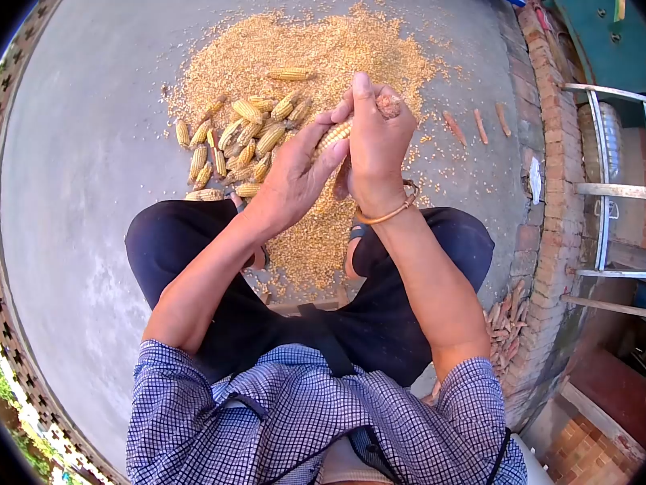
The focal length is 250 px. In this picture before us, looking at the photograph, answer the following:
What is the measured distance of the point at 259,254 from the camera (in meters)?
0.730

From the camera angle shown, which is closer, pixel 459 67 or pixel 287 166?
pixel 287 166

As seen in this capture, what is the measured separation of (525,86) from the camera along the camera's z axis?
648mm

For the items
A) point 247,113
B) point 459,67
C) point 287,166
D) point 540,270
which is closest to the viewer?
point 287,166

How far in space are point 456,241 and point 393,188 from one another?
0.130 metres

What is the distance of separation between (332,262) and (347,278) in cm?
6.9

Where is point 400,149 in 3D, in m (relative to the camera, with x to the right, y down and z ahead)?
(0.070, -0.085, 0.207)

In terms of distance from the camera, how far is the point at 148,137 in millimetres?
650

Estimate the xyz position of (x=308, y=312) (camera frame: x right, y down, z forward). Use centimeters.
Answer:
(-2.7, 12.6, 43.5)

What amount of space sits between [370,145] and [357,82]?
6.7 centimetres

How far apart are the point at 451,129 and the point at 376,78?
30.2 cm

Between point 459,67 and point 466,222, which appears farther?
point 459,67

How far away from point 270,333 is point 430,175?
2.181 ft

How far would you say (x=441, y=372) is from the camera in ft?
0.886

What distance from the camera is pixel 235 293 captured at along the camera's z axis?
0.412 m

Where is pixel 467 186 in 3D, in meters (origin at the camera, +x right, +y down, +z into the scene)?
(0.500, -0.193, 0.742)

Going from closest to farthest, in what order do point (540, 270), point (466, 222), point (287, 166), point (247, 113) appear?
point (287, 166), point (466, 222), point (247, 113), point (540, 270)

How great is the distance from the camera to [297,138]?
0.725ft

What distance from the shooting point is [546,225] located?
2.451 ft

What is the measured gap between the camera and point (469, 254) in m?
0.275

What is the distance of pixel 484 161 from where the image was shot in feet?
2.368

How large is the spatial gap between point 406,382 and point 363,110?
1.402 ft
